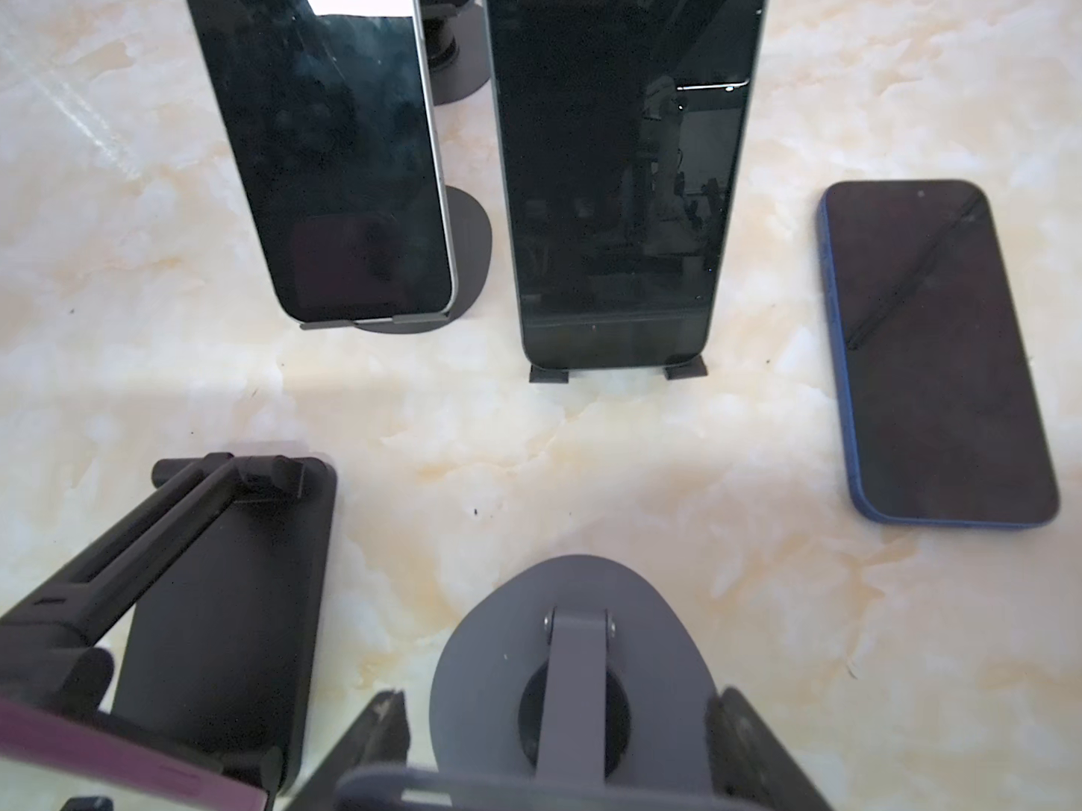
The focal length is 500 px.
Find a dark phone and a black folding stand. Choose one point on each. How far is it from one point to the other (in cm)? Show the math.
Dark phone: at (619, 67), depth ≈ 13.3 cm
Black folding stand: at (216, 555), depth ≈ 20.2 cm
Gap across the image ≈ 20.5 cm
Depth gap = 20.2 − 13.3 = 6.9 cm
Distance = √(gap across the image² + depth gap²) = √(20.5² + 6.9²) = 21.6 cm
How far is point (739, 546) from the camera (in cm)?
19.3
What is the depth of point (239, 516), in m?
0.206
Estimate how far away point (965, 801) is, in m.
0.162
